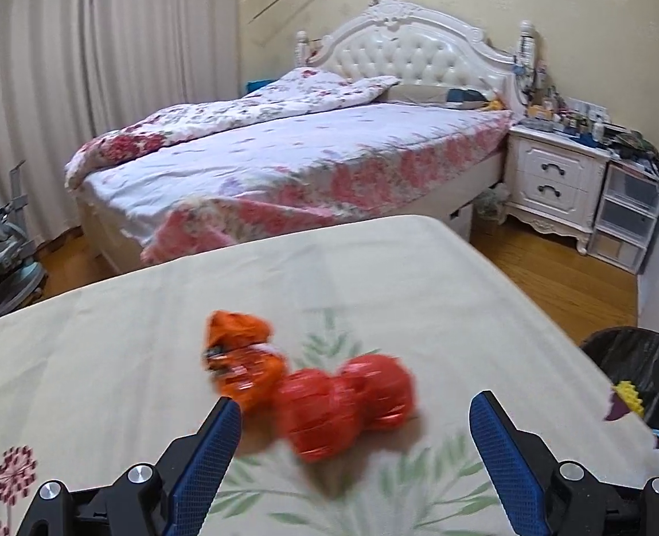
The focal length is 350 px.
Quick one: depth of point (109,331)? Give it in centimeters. 27.9
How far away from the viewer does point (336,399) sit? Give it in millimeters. 163
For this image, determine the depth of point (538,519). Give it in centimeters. 5.2
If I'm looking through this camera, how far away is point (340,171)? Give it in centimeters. 78.6
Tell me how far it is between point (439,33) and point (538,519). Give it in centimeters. 245.8
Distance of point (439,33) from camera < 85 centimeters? No
